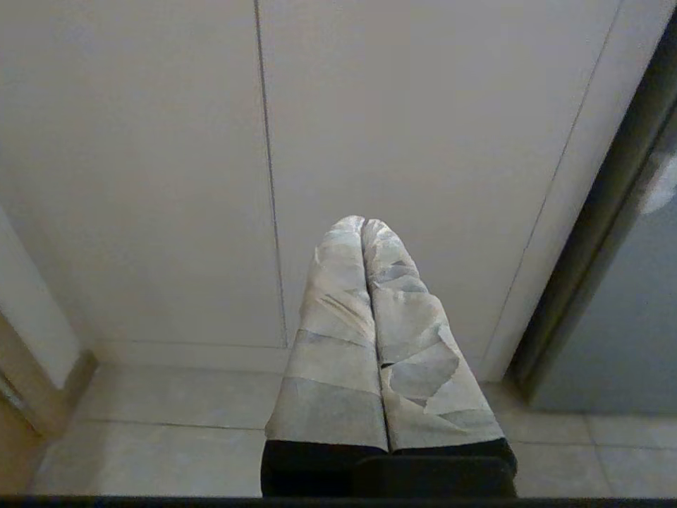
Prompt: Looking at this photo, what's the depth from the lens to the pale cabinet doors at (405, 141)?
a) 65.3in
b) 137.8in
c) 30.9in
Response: c

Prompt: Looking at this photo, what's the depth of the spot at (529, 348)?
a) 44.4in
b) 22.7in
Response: a

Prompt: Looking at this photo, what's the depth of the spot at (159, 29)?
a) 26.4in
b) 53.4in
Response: a

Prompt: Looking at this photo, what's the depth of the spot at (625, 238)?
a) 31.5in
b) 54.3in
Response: a

